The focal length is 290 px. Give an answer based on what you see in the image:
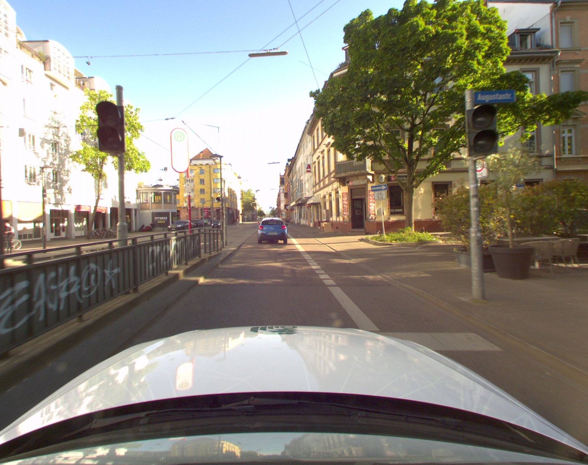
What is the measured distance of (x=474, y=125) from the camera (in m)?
4.76

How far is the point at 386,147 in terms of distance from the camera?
1431cm

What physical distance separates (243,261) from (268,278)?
2976 millimetres

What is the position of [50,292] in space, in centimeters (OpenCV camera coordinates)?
(-265, 64, 293)

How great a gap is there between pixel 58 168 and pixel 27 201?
16.2 ft

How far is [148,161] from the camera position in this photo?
109ft

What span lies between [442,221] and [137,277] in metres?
7.52

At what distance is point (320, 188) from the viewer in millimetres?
30450

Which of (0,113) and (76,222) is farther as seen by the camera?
(76,222)

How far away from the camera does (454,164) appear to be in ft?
66.9

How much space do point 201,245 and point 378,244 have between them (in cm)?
903

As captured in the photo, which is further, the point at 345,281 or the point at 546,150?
the point at 546,150

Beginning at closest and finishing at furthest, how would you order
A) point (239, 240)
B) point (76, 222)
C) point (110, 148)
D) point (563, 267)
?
point (110, 148) < point (563, 267) < point (239, 240) < point (76, 222)

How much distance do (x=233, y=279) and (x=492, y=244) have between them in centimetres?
618

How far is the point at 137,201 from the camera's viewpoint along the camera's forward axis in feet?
137

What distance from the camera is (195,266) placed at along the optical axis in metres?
7.94

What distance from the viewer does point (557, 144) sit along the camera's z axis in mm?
20985

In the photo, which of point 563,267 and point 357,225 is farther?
point 357,225

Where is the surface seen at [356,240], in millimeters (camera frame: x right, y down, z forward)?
(3584, 419, 17289)

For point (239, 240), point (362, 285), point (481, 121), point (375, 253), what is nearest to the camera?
point (481, 121)

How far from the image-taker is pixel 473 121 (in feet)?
15.8

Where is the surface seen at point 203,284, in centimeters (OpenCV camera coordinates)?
(-214, 119, 665)

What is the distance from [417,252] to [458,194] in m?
4.33
